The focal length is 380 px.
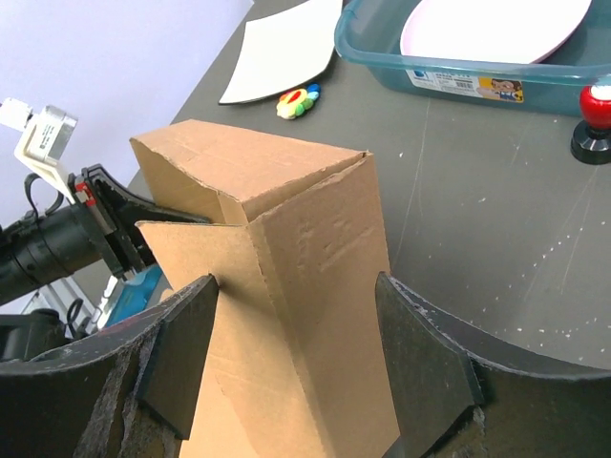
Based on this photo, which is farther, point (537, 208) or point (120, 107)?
point (120, 107)

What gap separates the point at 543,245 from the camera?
32.6cm

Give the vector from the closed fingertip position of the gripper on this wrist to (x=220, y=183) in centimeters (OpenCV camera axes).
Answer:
(-3.1, -4.0, 0.4)

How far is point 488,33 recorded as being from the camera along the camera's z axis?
0.438m

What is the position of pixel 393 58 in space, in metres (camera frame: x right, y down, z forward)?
(0.095, -0.186, 0.398)

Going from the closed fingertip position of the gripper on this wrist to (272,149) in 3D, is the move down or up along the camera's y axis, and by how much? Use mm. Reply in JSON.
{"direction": "up", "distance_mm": 61}

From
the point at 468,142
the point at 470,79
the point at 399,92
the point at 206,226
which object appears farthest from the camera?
the point at 399,92

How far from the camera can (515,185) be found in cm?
36.1

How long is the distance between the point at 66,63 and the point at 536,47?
70.7 cm

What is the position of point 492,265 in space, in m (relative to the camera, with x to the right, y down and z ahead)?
(0.171, 0.031, 0.341)

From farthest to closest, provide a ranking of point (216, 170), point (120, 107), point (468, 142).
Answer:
point (120, 107) → point (468, 142) → point (216, 170)

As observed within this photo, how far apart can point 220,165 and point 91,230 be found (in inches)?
7.75

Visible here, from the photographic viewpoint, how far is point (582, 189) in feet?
1.081

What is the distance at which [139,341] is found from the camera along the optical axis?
0.274ft

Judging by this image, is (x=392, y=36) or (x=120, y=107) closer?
(x=392, y=36)

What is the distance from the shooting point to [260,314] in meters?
0.150

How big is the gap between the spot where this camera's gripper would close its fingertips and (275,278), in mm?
14

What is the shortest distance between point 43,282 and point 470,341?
0.354 m

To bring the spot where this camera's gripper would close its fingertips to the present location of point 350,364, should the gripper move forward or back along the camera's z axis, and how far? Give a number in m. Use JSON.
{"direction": "forward", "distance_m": 0.027}

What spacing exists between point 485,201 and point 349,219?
26.7cm

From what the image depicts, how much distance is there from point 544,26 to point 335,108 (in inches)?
10.11

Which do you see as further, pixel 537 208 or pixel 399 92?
pixel 399 92

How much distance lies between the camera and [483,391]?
0.064 metres

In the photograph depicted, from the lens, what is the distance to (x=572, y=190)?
0.334 m

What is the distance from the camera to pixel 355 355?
17.7 centimetres

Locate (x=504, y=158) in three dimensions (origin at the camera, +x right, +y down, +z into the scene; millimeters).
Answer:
(203, -75, 378)

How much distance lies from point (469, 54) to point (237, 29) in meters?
0.533
